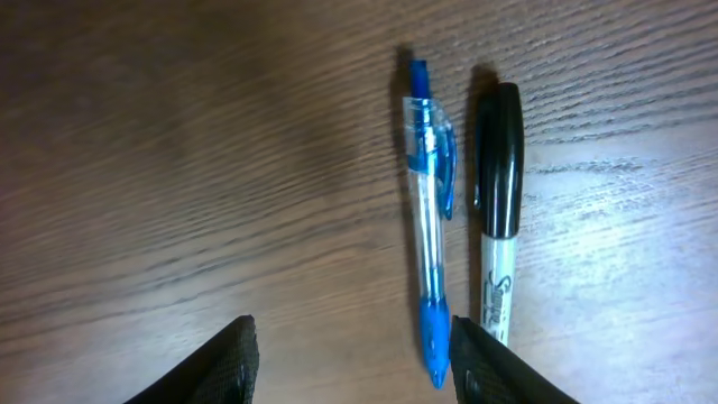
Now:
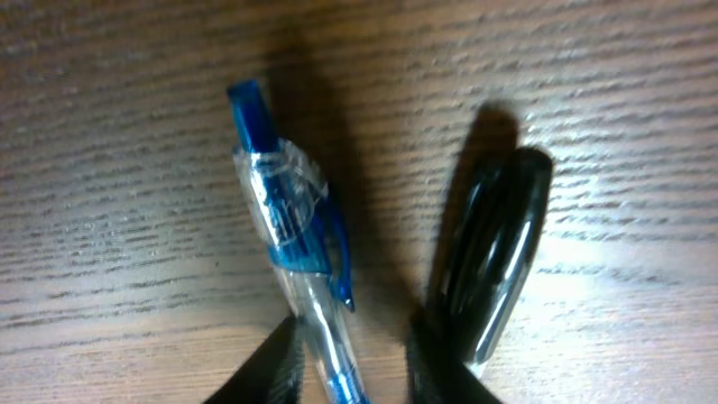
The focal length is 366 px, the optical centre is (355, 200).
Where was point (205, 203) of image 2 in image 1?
[324, 156]
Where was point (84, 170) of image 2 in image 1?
[257, 146]
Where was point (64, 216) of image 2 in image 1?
[242, 179]
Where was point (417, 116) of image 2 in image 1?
[441, 79]
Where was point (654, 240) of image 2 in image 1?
[609, 136]
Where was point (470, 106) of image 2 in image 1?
[469, 69]
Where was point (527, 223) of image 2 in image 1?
[512, 129]
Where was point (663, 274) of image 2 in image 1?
[626, 161]
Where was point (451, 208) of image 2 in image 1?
[470, 134]
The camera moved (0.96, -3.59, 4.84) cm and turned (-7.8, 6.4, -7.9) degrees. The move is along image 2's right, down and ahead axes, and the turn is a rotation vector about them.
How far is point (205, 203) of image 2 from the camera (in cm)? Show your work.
Same point in image 1: (324, 156)
Lens distortion: small
Without the rotation = (324, 156) rotated by (7.8, -6.4, 7.9) degrees = (291, 96)
Disparity in y = 96 - 203 = -107 px
Pixels from centre = 96 - 200 = -104 px
Depth = (focal length * move down - pixels from centre * move ahead) / disparity = (366 * (-3.59) - (-104) * 4.84) / (-107) = (-1313.94 - (-503.36)) / (-107) = -810.58 / (-107) = 7.6 cm
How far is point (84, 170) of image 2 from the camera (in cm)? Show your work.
Same point in image 1: (257, 146)
Lens distortion: small
Without the rotation = (257, 146) rotated by (7.8, -6.4, 7.9) degrees = (220, 74)
Disparity in x = 220 - 84 = 136 px
Pixels from centre = 220 - 355 = -135 px
Depth = (focal length * move right - pixels from centre * move ahead) / disparity = (366 * 0.96 - (-135) * 4.84) / 136 = (351.36 - (-653.4)) / 136 = 1004.76 / 136 = 7.4 cm
